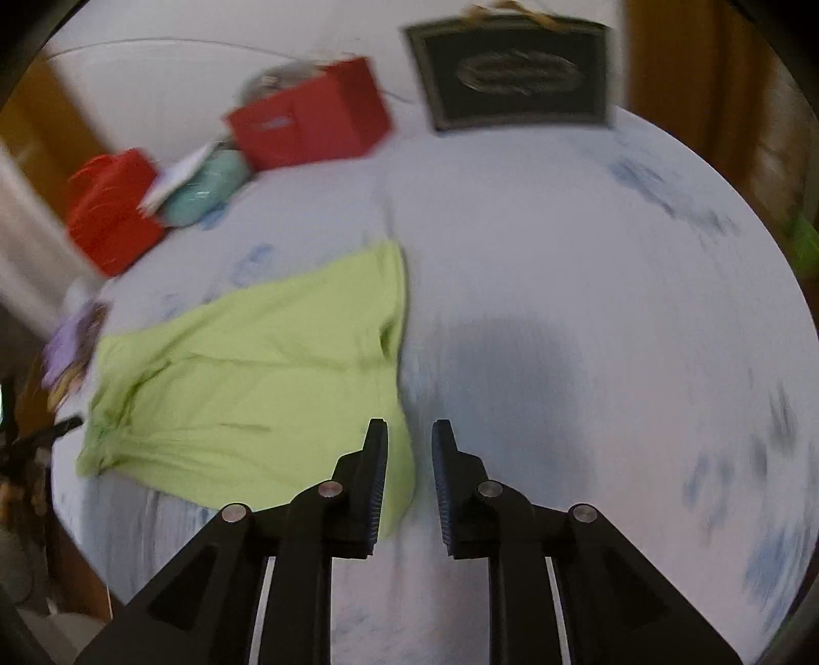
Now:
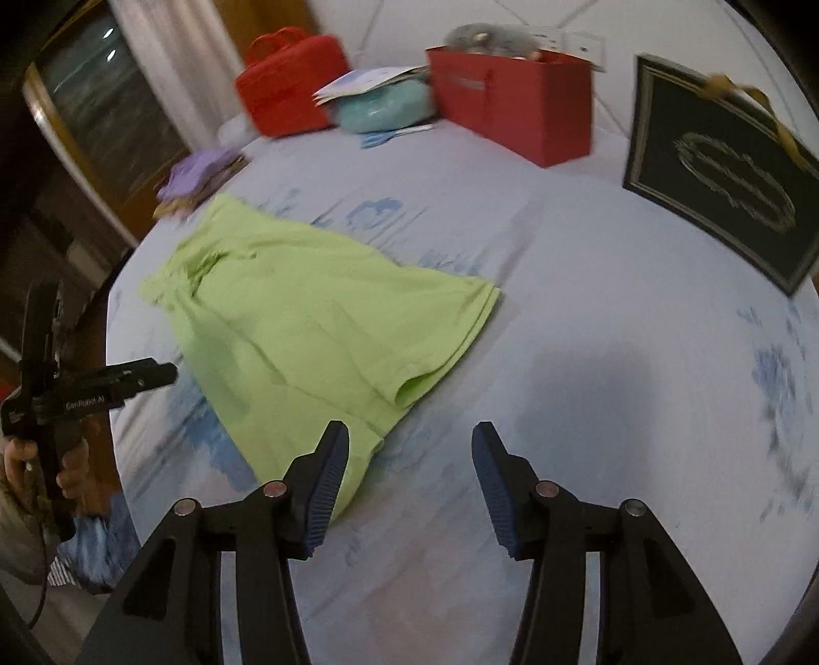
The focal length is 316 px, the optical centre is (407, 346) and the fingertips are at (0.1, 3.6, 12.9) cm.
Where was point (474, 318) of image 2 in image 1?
[396, 269]
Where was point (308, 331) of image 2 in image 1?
[263, 375]
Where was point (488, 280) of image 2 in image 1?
[383, 239]
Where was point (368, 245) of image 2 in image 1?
[269, 282]
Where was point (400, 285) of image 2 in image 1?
[319, 289]
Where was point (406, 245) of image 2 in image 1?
[301, 265]
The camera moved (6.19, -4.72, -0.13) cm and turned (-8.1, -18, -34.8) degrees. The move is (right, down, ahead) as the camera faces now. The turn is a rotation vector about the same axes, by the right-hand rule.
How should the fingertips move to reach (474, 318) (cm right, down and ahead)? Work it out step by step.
Match in image 1: (396, 269)
Lens distortion: small
Corrected for the turn = (396, 269) rotated by (8.1, 18, 34.8) degrees = (560, 256)
Shift in x = 560 - 474 = 86 px
Pixels from centre = 560 - 407 = 153 px
Depth = (focal length · move right - pixels from centre · move ahead) / shift = (316 · 6.19 - 153 · (-0.13)) / 86 = (1956.04 - (-19.89)) / 86 = 1975.93 / 86 = 23.0 cm
Right of the camera = (x - centre x) · depth / focal length = (474 - 407) · 23.0 / 316 = 4.9 cm
Down from the camera = (y - centre y) · depth / focal length = (318 - 346) · 23.0 / 316 = -2.0 cm
Offset = (right, down, depth) - fingertips = (4.9, -2.0, 23.0) - (0.1, 3.6, 12.9) = (4.8, -5.6, 10.1) cm
Between the fingers? no
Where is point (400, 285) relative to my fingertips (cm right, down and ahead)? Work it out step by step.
Match in image 1: (319, 289)
Lens distortion: small
Corrected for the turn = (319, 289) rotated by (8.1, 18, 34.8) degrees = (476, 233)
Shift in x = 476 - 400 = 76 px
Pixels from centre = 476 - 407 = 69 px
Depth = (focal length · move right - pixels from centre · move ahead) / shift = (316 · 6.19 - 69 · (-0.13)) / 76 = (1956.04 - (-8.97)) / 76 = 1965.01 / 76 = 25.9 cm
Right of the camera = (x - centre x) · depth / focal length = (400 - 407) · 25.9 / 316 = -0.6 cm
Down from the camera = (y - centre y) · depth / focal length = (285 - 346) · 25.9 / 316 = -5.0 cm
Offset = (right, down, depth) - fingertips = (-0.6, -5.0, 25.9) - (0.1, 3.6, 12.9) = (-0.7, -8.6, 13.0) cm
Between the fingers? no
